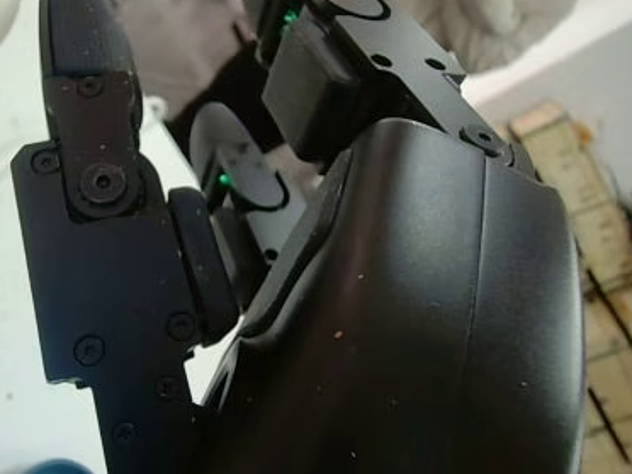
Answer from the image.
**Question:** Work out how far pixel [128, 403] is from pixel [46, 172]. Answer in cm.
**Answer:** 3.7 cm

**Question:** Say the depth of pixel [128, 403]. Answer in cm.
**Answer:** 6.5 cm

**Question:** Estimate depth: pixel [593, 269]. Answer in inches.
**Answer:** 110.2 in

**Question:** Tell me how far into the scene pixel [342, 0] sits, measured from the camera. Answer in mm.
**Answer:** 104 mm

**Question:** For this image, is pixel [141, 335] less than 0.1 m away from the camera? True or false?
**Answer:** true

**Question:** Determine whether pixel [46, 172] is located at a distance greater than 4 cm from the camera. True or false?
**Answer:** true

